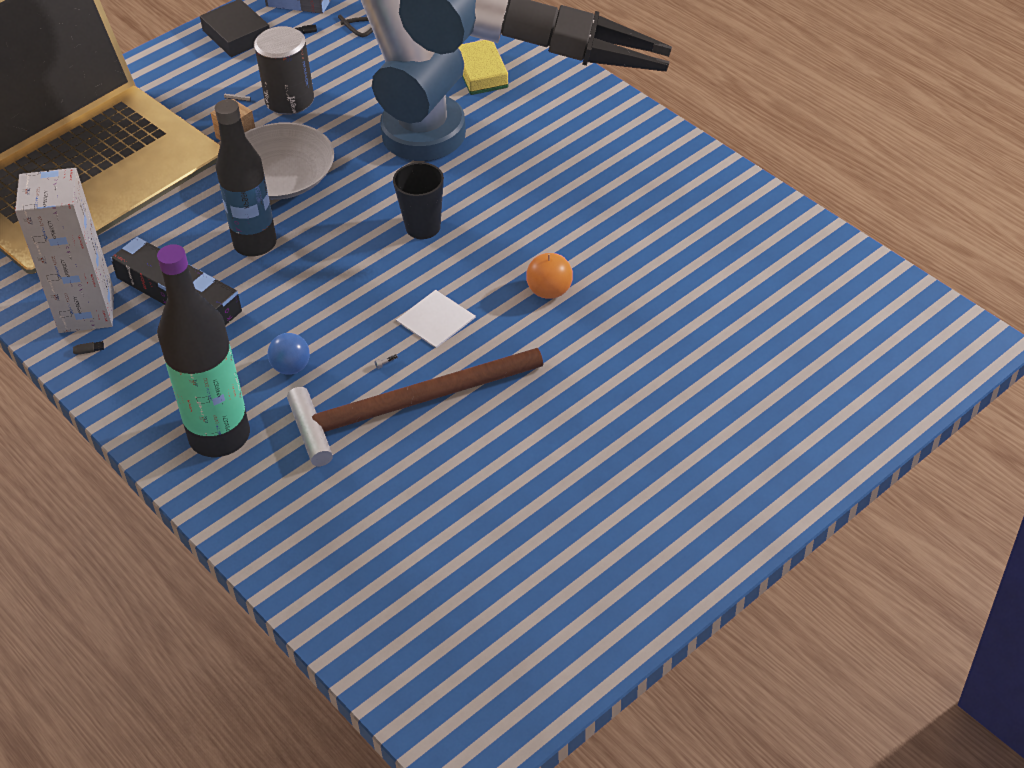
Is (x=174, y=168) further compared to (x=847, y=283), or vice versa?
(x=174, y=168)

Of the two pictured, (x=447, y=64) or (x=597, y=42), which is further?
(x=447, y=64)

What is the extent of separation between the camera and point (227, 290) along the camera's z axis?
202.2cm

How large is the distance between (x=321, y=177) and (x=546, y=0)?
1681 millimetres

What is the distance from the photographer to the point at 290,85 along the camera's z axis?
2.28 metres

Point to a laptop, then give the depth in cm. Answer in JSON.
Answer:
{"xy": [83, 118], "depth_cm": 231.3}

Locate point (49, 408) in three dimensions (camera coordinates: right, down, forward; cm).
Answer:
(-85.3, 4.5, 288.3)

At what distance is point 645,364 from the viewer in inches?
77.36

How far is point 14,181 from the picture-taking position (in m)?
2.22

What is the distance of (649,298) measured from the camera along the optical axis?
6.701ft

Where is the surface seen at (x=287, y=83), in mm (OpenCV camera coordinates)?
(-327, -438, 2276)

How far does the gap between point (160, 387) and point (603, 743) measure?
0.90m

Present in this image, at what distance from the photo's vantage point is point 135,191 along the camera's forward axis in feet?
7.22

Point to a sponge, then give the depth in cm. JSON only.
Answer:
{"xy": [483, 67], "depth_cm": 233.8}

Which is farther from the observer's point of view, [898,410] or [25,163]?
[25,163]

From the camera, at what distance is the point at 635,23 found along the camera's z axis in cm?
362.2

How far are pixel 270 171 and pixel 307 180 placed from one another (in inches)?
2.32

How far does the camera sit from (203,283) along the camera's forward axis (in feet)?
6.67

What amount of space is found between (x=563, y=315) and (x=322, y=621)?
21.22 inches
